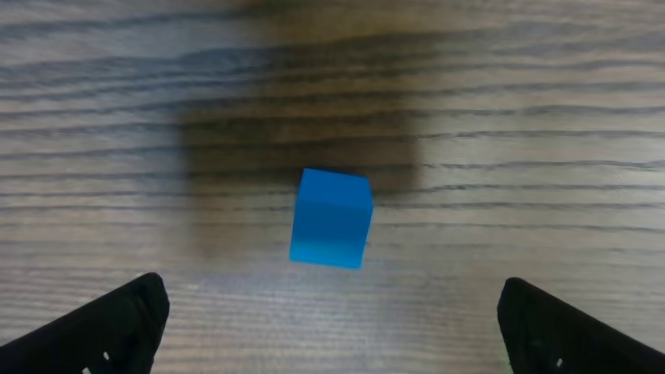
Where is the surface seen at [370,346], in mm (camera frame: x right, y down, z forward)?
(20, 78, 169)

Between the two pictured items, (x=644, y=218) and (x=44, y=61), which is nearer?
(x=44, y=61)

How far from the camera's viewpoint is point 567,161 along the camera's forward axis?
131mm

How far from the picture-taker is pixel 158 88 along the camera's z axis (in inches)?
4.72

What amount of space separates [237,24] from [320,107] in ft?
0.126

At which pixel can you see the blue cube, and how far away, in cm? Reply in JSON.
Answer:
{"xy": [331, 219], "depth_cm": 11.1}

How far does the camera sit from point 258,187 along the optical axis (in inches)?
5.31

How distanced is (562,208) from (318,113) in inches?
4.20

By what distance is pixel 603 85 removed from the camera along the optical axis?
0.119 metres

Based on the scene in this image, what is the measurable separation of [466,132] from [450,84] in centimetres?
1.9

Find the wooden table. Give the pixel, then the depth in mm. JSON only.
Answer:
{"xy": [540, 124], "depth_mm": 125}

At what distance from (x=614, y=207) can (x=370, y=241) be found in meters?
0.101

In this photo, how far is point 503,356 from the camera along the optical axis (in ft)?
0.565

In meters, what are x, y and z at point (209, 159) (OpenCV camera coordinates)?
(-0.047, -0.012, 0.130)

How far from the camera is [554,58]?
0.116 m

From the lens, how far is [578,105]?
122 millimetres

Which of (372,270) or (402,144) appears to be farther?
(372,270)

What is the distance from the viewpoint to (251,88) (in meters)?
0.120
